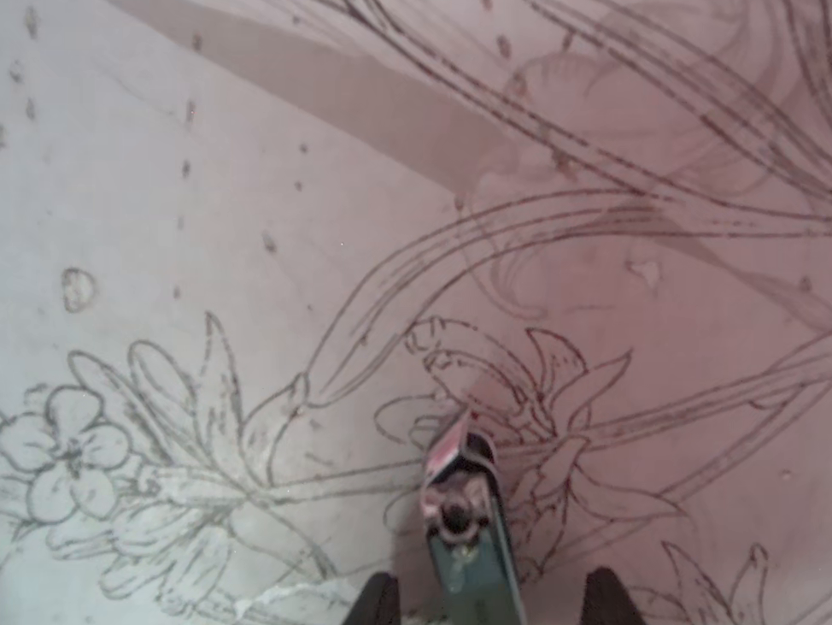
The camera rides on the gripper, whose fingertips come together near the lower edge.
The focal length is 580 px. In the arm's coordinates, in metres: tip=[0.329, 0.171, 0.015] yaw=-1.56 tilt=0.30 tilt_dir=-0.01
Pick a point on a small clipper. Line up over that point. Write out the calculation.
Small clipper: at (483, 612)
Where the gripper would land: (496, 607)
Error right in the image ≈ -0.002 m
Error up in the image ≈ 0.002 m
Image right, in the arm's axes = (cos(yaw), sin(yaw)) = (cos(-1.56), sin(-1.56)) = (0.011, -1.000)
Image up, in the arm's axes = (-sin(yaw), cos(yaw)) = (1.000, 0.011)
Move = error right · image right + error up · image up = -0.002 · (0.011, -1.000) + 0.002 · (1.000, 0.011) = (0.002, 0.002) m
New position = tip + move = (0.329, 0.171) + (0.002, 0.002) = (0.331, 0.173) m
Length of the move = √(0.002² + 0.002²) = 0.003 m
Lined up already (within 0.02 m)? 0.003 < 0.02, so yes
